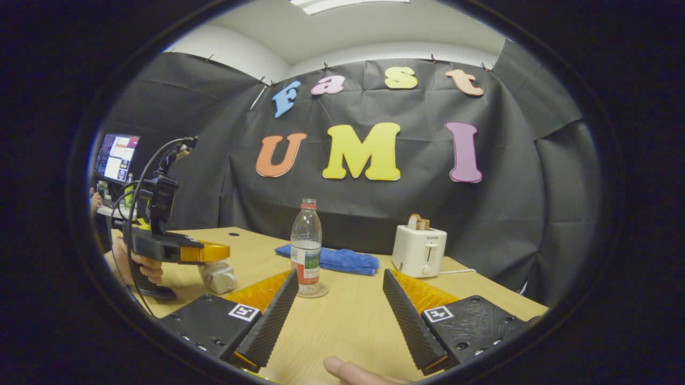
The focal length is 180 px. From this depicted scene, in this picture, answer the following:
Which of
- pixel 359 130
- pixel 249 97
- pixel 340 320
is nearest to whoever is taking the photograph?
pixel 340 320

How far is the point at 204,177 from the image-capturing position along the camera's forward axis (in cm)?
94.4

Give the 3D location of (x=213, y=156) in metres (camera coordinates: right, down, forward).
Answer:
(-0.973, -0.338, 0.990)

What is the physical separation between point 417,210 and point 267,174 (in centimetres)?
83.7

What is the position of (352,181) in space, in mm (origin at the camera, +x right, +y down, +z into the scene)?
(40, -76, 764)

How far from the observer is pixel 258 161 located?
3.351 ft

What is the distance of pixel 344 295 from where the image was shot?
0.328m

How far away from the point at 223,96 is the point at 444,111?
1616 mm

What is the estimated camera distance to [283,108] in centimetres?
106.1

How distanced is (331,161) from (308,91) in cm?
71.5

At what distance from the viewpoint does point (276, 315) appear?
0.075 m

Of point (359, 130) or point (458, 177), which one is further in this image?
point (359, 130)

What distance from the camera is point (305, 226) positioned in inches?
12.50

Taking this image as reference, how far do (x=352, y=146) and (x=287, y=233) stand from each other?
0.600m

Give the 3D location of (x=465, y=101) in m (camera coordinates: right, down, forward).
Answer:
(0.609, -0.538, 0.569)

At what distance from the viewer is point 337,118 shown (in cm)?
85.0

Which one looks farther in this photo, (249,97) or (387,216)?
(249,97)

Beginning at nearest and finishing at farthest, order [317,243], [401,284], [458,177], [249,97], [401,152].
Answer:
1. [401,284]
2. [317,243]
3. [458,177]
4. [401,152]
5. [249,97]

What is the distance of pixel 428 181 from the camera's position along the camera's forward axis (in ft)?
2.041

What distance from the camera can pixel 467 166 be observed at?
55.2 centimetres

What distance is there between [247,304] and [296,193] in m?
0.811

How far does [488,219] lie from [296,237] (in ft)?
2.302

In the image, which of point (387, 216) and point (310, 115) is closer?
point (387, 216)
